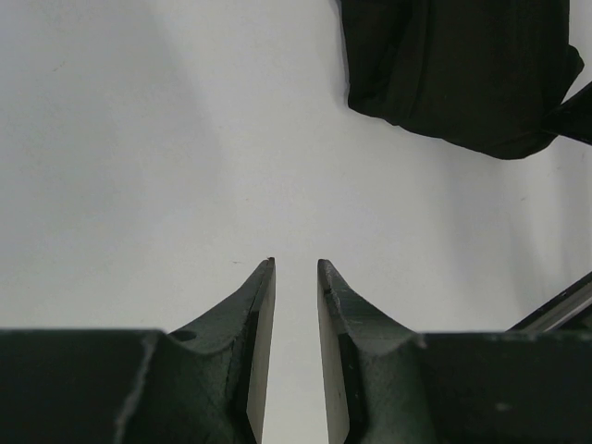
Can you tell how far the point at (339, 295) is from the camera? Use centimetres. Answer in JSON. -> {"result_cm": 10.4}
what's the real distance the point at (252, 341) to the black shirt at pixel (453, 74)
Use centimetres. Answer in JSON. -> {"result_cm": 30.3}
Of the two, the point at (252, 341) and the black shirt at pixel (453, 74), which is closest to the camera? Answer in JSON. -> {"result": "point at (252, 341)"}
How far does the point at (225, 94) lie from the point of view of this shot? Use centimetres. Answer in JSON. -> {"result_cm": 26.7}
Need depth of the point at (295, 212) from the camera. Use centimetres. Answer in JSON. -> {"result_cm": 31.0}
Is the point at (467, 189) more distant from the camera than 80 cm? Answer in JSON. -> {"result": false}
